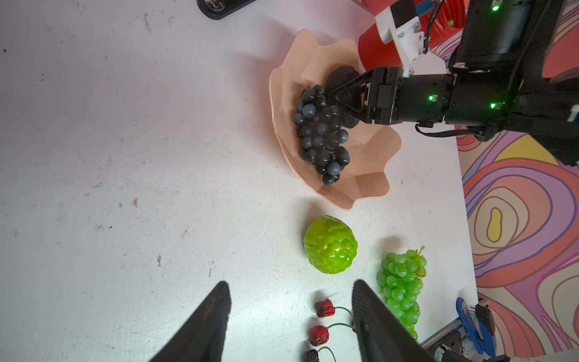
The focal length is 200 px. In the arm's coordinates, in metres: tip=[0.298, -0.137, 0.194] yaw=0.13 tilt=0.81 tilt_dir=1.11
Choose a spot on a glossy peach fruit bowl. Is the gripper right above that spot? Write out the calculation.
Glossy peach fruit bowl: at (369, 157)
Spot straight below the gripper: (212, 247)
Offset right in the picture ≈ 0.248 m
Offset up in the picture ≈ 0.131 m
Picture right, in the arm's axes = (cos(yaw), sin(yaw)) = (cos(0.13), sin(0.13)) = (0.992, 0.130)
Picture up, in the arm's axes = (-sin(yaw), cos(yaw)) = (-0.130, 0.992)
Move = offset right × picture right + offset up × picture up = 0.248 × (0.992, 0.130) + 0.131 × (-0.130, 0.992) = (0.229, 0.162) m
New position = tip + move = (0.298, -0.137) + (0.229, 0.162) = (0.527, 0.025) m
Length of the move = √(0.229² + 0.162²) = 0.281 m
Lined up (within 0.02 m)? 0.281 ≥ 0.02, so no
